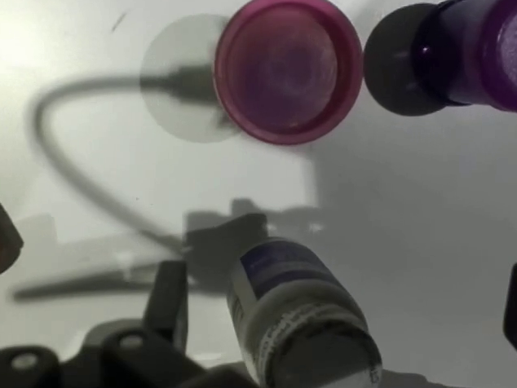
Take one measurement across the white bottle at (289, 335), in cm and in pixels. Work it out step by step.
Actual size: about 4.4 cm
Edge pixels: (243, 359), (356, 302)
Size in the image = sqrt((356 - 243)^2 + (359 - 302)^2) = 127 px
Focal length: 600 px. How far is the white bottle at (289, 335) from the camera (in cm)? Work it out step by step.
Depth = focal length * actual size / size in the image = 600 * 4.4 / 127 = 20.8 cm
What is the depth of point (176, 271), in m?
0.148
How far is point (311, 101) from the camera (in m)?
0.207
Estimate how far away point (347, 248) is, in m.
0.277
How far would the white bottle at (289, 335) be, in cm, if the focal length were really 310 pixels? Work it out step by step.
Depth = focal length * actual size / size in the image = 310 * 4.4 / 127 = 10.7 cm
